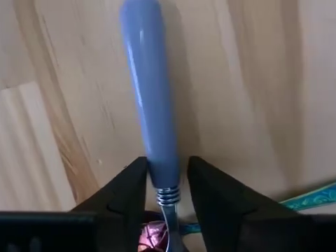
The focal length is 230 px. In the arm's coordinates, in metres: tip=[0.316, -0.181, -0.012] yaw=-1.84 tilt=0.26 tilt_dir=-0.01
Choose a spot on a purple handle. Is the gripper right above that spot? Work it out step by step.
Purple handle: pixel (153, 84)
Where the gripper would land: (171, 167)
Gap right in the image ≈ -0.008 m
Gap up in the image ≈ 0.037 m
Image right, in the arm's axes = (cos(yaw), sin(yaw)) = (cos(-1.84), sin(-1.84)) = (-0.266, -0.964)
Image up, in the arm's axes = (-sin(yaw), cos(yaw)) = (0.964, -0.266)
Move = gap right × image right + gap up × image up = -0.008 × (-0.266, -0.964) + 0.037 × (0.964, -0.266) = (0.038, -0.002) m
New position = tip + move = (0.316, -0.181) + (0.038, -0.002) = (0.354, -0.183) m
Length of the move = √(0.038² + (-0.002)²) = 0.038 m
Lined up (within 0.02 m)? 0.038 ≥ 0.02, so no
